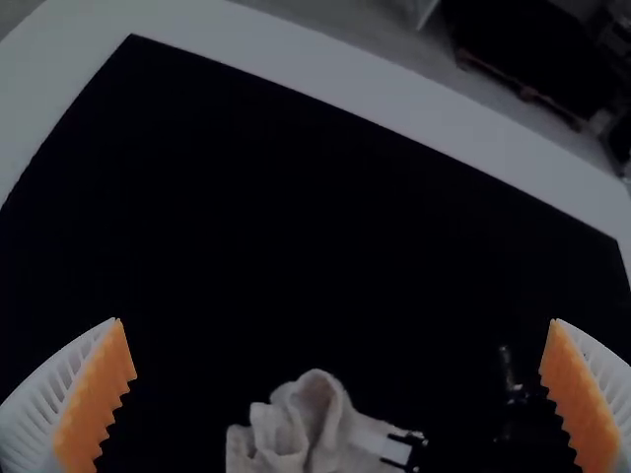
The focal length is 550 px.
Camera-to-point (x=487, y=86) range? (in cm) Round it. 305
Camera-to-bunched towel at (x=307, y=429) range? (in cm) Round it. 46
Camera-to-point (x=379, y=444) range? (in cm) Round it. 36
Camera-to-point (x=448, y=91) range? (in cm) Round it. 107
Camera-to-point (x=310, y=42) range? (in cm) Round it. 95
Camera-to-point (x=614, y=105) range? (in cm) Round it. 344
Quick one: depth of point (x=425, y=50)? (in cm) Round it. 298
